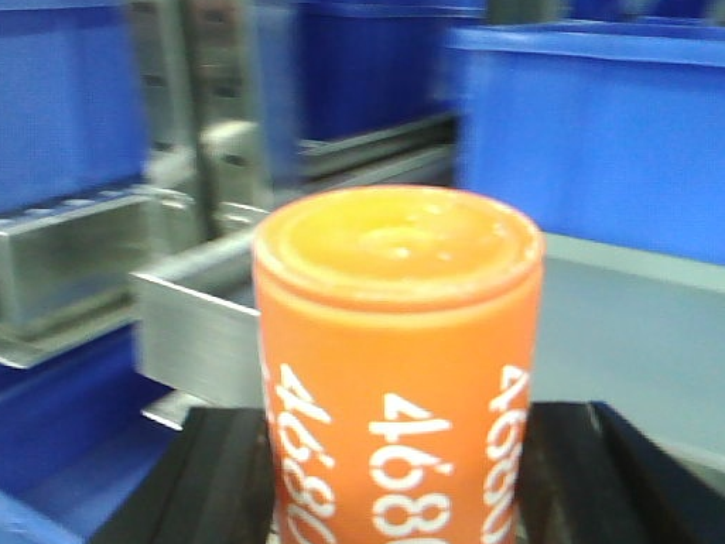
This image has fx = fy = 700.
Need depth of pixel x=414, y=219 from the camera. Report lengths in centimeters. 10.7
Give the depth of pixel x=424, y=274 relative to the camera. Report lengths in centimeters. 9.1
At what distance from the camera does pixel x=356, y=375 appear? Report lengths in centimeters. 9.1
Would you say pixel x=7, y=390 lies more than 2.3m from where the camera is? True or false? false
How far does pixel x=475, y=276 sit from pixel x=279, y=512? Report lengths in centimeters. 5.3
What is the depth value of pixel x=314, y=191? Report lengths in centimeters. 62.0
